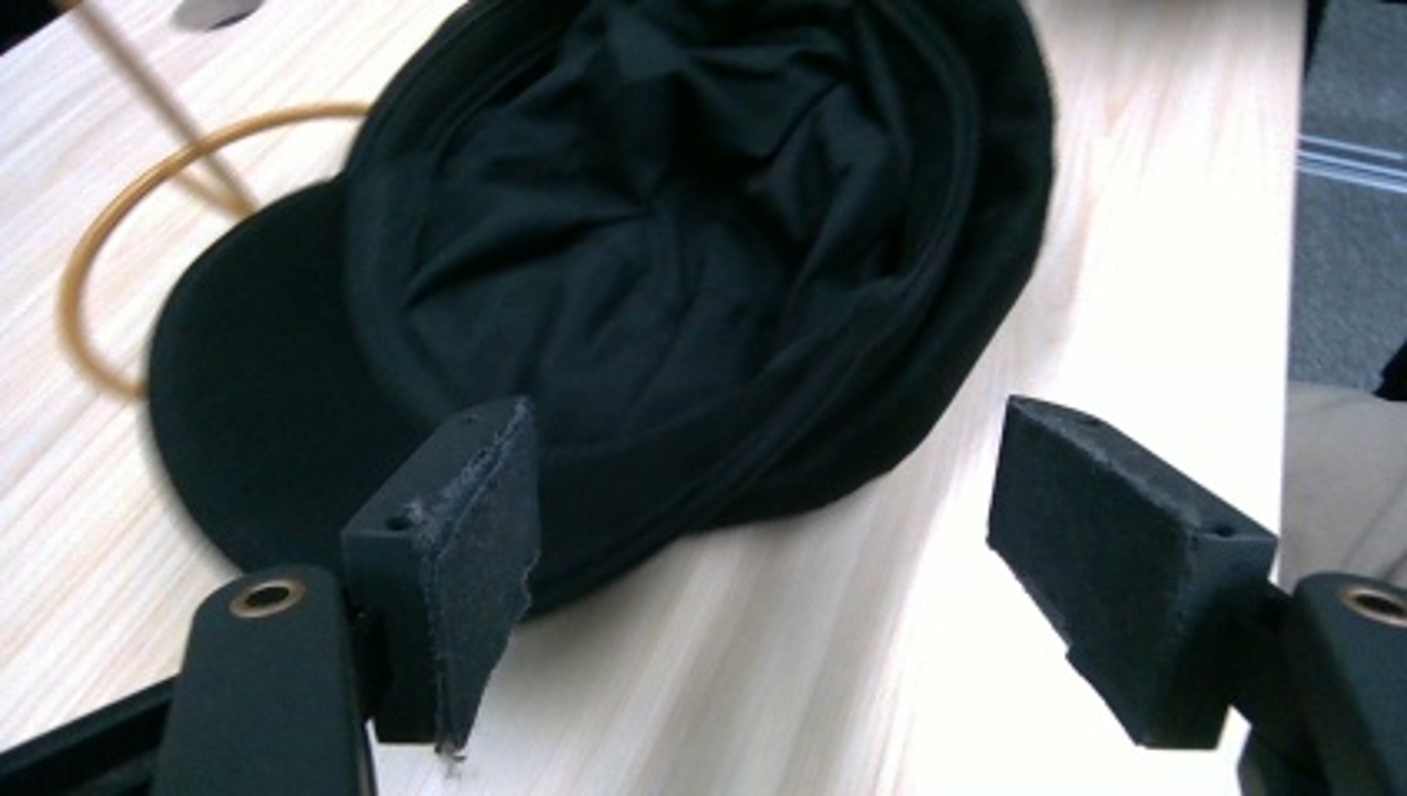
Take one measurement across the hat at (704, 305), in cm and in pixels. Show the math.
Actual size ≈ 26.2 cm
Opposite edges: (167, 305), (1007, 305)
Apparent size = 1007 − 167 = 840 px
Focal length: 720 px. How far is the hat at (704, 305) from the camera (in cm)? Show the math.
Depth = focal length × actual size ÷ apparent size = 720 × 26.2 ÷ 840 = 22.5 cm
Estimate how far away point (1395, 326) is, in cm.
101.9
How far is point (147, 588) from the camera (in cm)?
21.6
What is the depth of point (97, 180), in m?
0.324
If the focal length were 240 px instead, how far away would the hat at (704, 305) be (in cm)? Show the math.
Depth = focal length × actual size ÷ apparent size = 240 × 26.2 ÷ 840 = 7.5 cm
